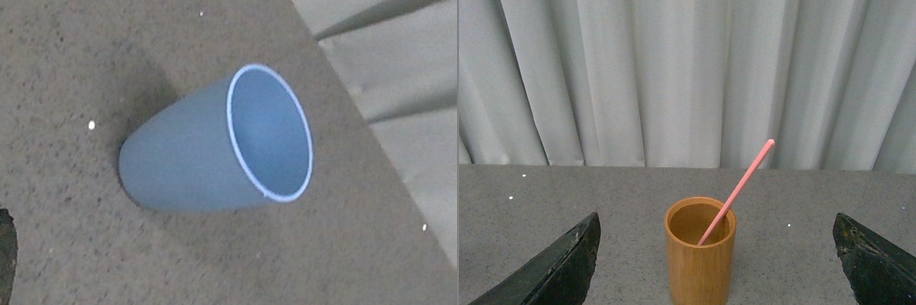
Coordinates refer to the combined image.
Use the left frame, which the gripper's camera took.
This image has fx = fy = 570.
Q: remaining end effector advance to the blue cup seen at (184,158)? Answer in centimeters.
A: 18.3 cm
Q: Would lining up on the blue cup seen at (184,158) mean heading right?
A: Nope
